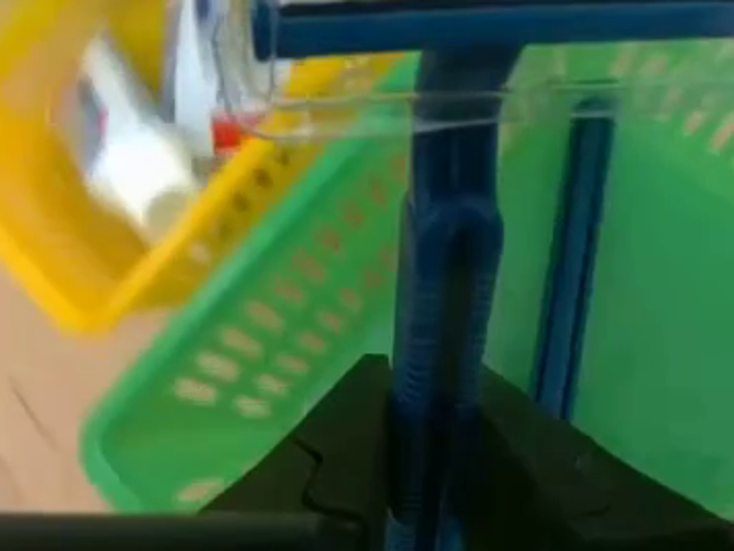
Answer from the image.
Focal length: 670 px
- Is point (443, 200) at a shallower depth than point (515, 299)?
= yes
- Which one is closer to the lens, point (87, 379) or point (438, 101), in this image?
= point (438, 101)
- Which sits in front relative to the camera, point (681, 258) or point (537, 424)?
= point (537, 424)
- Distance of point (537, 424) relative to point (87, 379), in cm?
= 15.4
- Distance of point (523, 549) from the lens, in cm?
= 6.9
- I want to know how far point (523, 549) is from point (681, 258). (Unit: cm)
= 11.3
